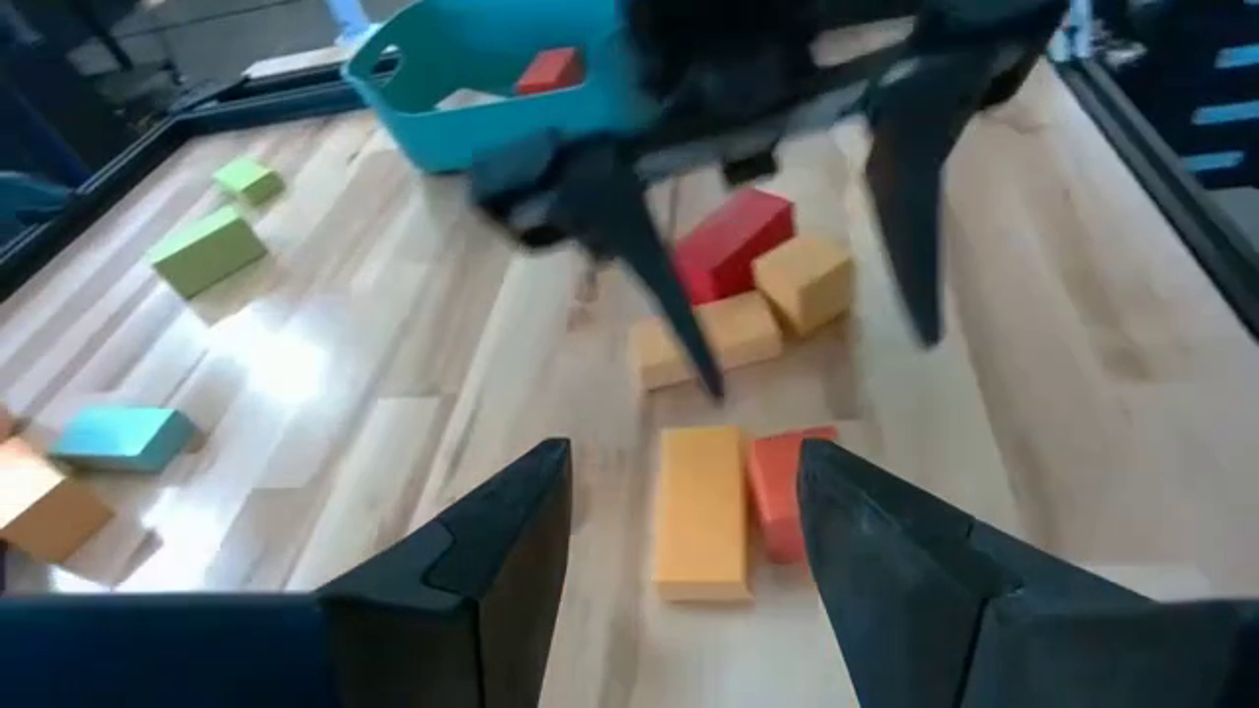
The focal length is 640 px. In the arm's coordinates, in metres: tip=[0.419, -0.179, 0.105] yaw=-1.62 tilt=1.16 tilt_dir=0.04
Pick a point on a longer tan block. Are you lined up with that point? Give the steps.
Longer tan block: at (701, 498)
Spot straight below the gripper: (746, 695)
Offset right in the picture: about -0.007 m
Offset up in the picture: about 0.058 m
Picture right, in the arm's axes = (cos(yaw), sin(yaw)) = (cos(-1.62), sin(-1.62)) = (-0.049, -0.999)
Picture up, in the arm's axes = (-sin(yaw), cos(yaw)) = (0.999, -0.049)
Move = offset right * picture right + offset up * picture up = -0.007 * (-0.049, -0.999) + 0.058 * (0.999, -0.049) = (0.058, 0.004) m
New position = tip + move = (0.419, -0.179) + (0.058, 0.004) = (0.477, -0.175) m
Length of the move = sqrt(0.058^2 + 0.004^2) = 0.058 m
Lined up (within 0.02 m)? 0.058 >= 0.02, so no
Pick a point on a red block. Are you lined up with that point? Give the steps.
Red block: at (776, 451)
Spot straight below the gripper: (746, 695)
Offset right in the picture: about 0.020 m
Offset up in the picture: about 0.062 m
Picture right, in the arm's axes = (cos(yaw), sin(yaw)) = (cos(-1.62), sin(-1.62)) = (-0.049, -0.999)
Picture up, in the arm's axes = (-sin(yaw), cos(yaw)) = (0.999, -0.049)
Move = offset right * picture right + offset up * picture up = 0.020 * (-0.049, -0.999) + 0.062 * (0.999, -0.049) = (0.061, -0.023) m
New position = tip + move = (0.419, -0.179) + (0.061, -0.023) = (0.480, -0.202) m
Length of the move = sqrt(0.061^2 + (-0.023)^2) = 0.065 m
Lined up (within 0.02 m)? 0.065 >= 0.02, so no
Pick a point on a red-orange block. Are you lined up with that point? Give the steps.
Red-orange block: at (557, 69)
Spot straight below the gripper: (746, 695)
Offset right in the picture: about -0.081 m
Offset up in the picture: about 0.406 m
Picture right, in the arm's axes = (cos(yaw), sin(yaw)) = (cos(-1.62), sin(-1.62)) = (-0.049, -0.999)
Picture up, in the arm's axes = (-sin(yaw), cos(yaw)) = (0.999, -0.049)
Move = offset right * picture right + offset up * picture up = -0.081 * (-0.049, -0.999) + 0.406 * (0.999, -0.049) = (0.410, 0.061) m
New position = tip + move = (0.419, -0.179) + (0.410, 0.061) = (0.829, -0.118) m
Length of the move = sqrt(0.410^2 + 0.061^2) = 0.415 m
Lined up (within 0.02 m)? 0.415 >= 0.02, so no
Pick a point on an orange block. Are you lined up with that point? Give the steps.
Orange block: at (54, 512)
Spot straight below the gripper: (746, 695)
Offset right in the picture: about -0.285 m
Offset up in the picture: about 0.083 m
Picture right, in the arm's axes = (cos(yaw), sin(yaw)) = (cos(-1.62), sin(-1.62)) = (-0.049, -0.999)
Picture up, in the arm's axes = (-sin(yaw), cos(yaw)) = (0.999, -0.049)
Move = offset right * picture right + offset up * picture up = -0.285 * (-0.049, -0.999) + 0.083 * (0.999, -0.049) = (0.097, 0.281) m
New position = tip + move = (0.419, -0.179) + (0.097, 0.281) = (0.516, 0.102) m
Length of the move = sqrt(0.097^2 + 0.281^2) = 0.297 m
Lined up (within 0.02 m)? 0.297 >= 0.02, so no
